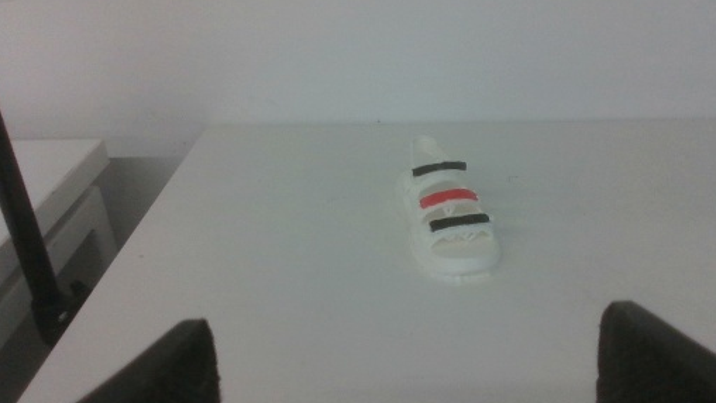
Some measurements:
Roughly how far is the spot at pixel <81, 193> from the black pole @ <4, 164> in the actual scene? A rough figure will do.
15 cm
Point to the shoe, then give the depth in centimetres.
<451, 221>, 43 cm
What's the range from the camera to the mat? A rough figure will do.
Can't see any mat
